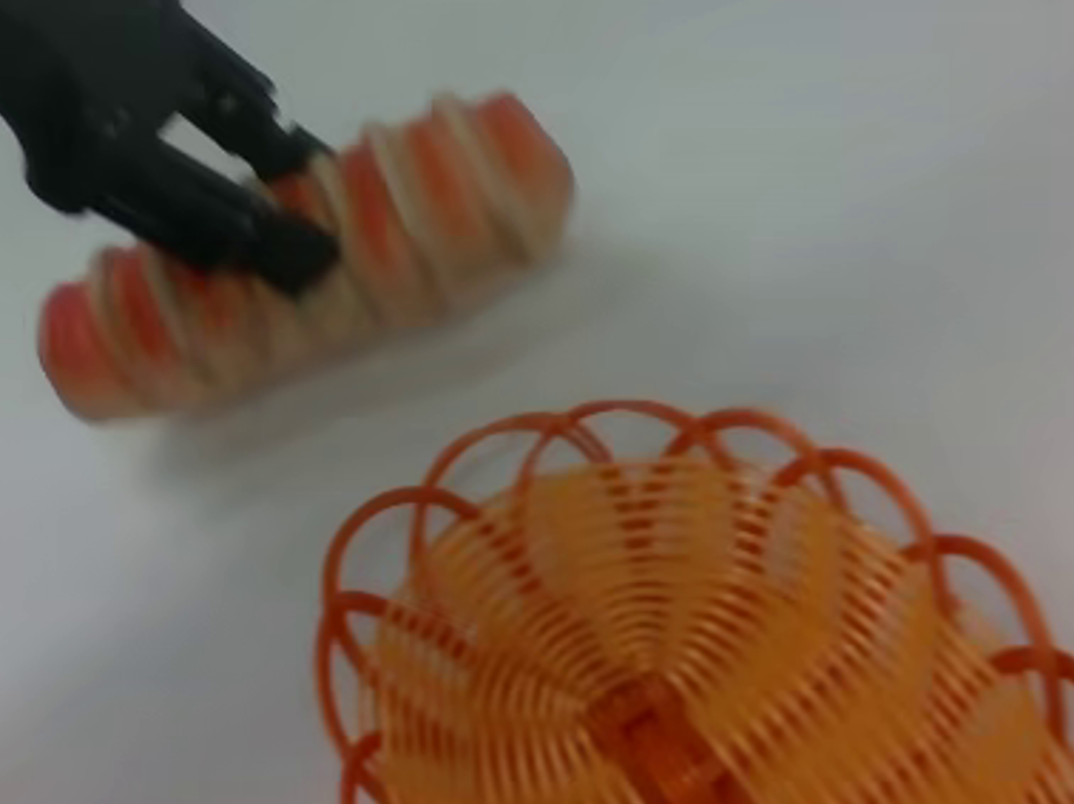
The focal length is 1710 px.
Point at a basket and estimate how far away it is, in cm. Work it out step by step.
Position in the image: (657, 660)
Edges: (319, 637), (1049, 637)
Span in the image = 1049 - 319 = 730 px
Actual span ≈ 15.0 cm
Depth = focal length · actual span / span in the image = 1710 · 15.0 / 730 = 35.1 cm
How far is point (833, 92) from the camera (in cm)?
49.7
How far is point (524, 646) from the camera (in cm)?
36.2
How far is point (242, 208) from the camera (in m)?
0.412
